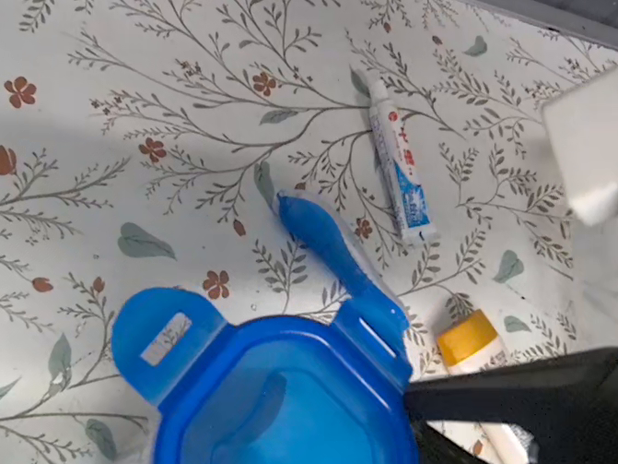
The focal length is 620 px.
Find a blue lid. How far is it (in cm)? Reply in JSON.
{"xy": [286, 456], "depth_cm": 18.5}
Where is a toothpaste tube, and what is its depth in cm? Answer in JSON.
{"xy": [390, 140], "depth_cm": 39.9}
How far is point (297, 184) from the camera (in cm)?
38.3
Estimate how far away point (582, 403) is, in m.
0.152
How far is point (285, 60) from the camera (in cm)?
40.2
